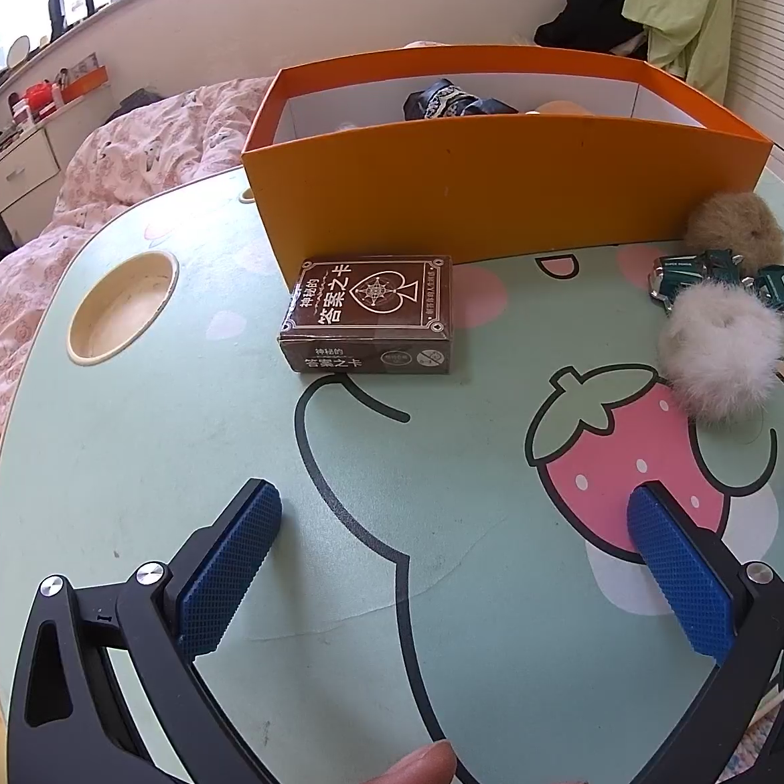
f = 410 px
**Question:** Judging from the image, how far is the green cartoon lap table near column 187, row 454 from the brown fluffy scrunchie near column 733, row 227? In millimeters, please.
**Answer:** Close to 235 mm.

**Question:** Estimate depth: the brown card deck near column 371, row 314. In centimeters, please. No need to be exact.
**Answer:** Approximately 13 cm.

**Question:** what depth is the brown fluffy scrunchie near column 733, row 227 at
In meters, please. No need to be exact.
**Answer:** The depth is 0.14 m.

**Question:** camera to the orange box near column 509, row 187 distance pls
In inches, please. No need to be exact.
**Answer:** It's about 5 in away.

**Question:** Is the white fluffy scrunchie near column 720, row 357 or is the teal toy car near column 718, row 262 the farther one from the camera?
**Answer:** The teal toy car sits farther back.

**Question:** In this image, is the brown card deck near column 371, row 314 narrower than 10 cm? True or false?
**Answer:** True

